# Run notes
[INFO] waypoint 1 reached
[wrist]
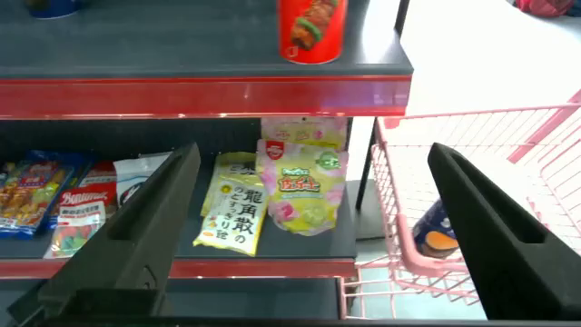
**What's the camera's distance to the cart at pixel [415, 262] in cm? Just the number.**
37.1

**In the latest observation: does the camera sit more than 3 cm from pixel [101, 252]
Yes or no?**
yes

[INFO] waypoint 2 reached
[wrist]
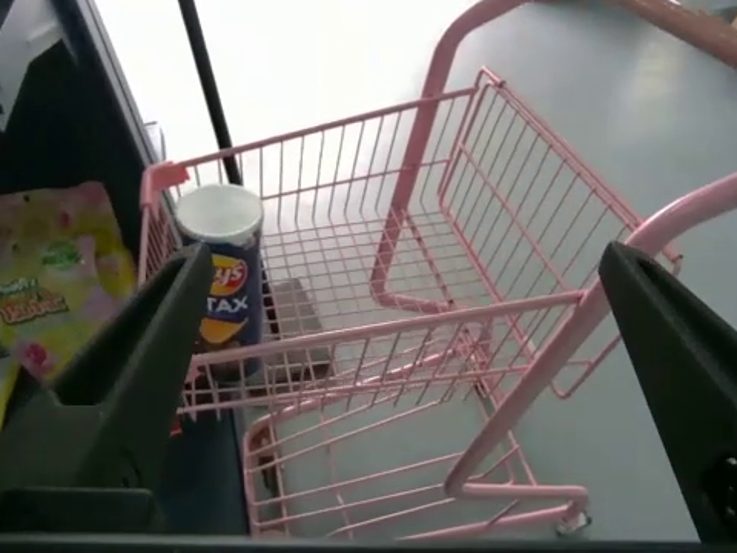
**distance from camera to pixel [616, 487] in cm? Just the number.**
105.3

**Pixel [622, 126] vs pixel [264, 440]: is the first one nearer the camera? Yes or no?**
no

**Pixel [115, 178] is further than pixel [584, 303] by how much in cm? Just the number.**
23.6

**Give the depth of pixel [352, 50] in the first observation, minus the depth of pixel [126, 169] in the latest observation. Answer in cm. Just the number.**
-34.2

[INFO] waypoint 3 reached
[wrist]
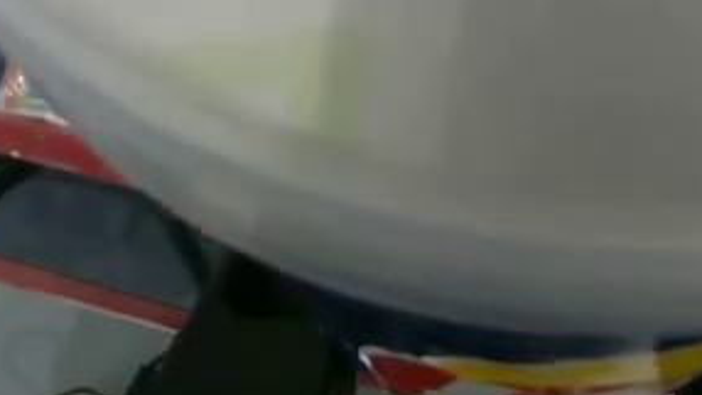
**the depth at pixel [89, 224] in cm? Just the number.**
115.0

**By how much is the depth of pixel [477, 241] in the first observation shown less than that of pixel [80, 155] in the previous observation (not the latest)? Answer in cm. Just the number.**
54.3

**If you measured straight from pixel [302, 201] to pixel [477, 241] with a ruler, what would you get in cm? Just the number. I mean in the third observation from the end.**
49.7

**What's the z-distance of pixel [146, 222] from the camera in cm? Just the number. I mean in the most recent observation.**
114.1

